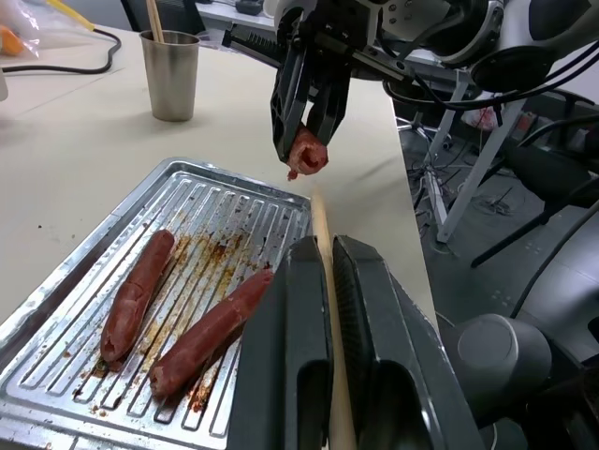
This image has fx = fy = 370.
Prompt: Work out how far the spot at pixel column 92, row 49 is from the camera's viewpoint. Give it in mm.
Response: approx. 617 mm

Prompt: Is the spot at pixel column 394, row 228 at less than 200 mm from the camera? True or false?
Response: false

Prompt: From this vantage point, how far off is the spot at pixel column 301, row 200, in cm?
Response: approx. 32.2 cm

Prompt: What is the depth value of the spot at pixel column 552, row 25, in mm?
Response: approx. 288 mm

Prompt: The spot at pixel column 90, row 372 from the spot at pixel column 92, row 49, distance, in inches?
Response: approx. 24.9 in

